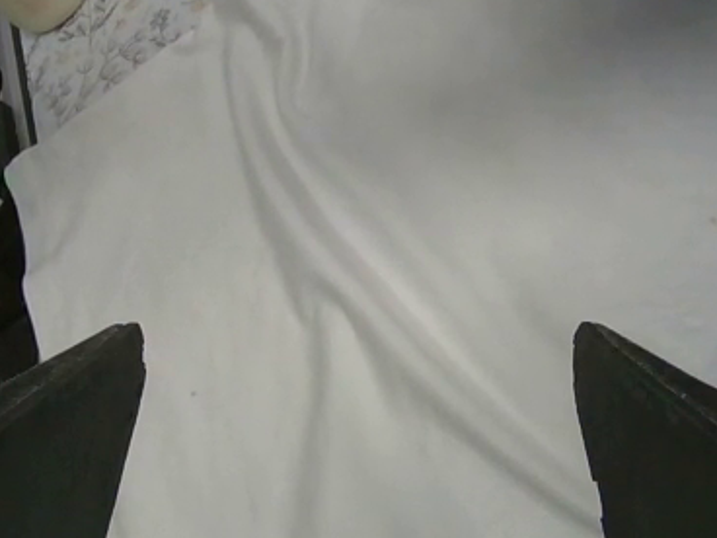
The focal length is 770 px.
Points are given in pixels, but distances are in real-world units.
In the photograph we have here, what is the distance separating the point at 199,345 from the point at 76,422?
0.279 meters

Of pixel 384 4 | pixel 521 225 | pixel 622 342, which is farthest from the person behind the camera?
pixel 384 4

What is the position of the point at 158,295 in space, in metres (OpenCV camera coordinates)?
(-0.109, 0.014, 0.419)

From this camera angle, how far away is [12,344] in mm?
464

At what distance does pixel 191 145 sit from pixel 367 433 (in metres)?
0.216

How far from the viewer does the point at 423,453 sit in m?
0.313

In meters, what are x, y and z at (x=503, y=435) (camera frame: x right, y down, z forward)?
(0.057, 0.065, 0.300)

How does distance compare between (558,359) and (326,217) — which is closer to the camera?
(558,359)

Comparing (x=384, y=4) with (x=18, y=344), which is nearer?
(x=384, y=4)

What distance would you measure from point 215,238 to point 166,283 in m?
0.037

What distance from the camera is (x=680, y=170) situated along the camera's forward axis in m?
0.311

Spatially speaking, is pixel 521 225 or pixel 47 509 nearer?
pixel 47 509

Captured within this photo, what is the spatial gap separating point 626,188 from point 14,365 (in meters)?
0.356

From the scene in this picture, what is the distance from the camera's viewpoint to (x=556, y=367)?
302mm

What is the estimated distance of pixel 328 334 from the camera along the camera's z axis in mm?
355

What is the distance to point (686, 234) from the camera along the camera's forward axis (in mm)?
300

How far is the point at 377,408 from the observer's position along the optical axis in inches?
12.97

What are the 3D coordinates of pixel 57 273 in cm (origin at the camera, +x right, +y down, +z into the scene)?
(-18.3, 0.3, 46.6)

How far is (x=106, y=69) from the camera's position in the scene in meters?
0.530

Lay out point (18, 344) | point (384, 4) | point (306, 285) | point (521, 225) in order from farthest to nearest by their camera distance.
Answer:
point (18, 344) > point (384, 4) > point (306, 285) > point (521, 225)

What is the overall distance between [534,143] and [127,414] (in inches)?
10.02

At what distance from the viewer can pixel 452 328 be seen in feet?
1.076

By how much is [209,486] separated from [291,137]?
7.28 inches
